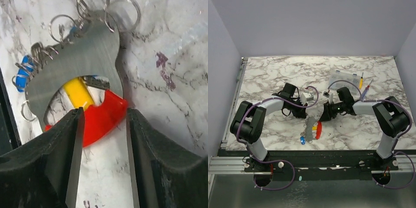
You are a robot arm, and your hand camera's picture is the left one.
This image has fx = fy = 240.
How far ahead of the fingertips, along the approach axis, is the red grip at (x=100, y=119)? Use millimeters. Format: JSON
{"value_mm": 12}
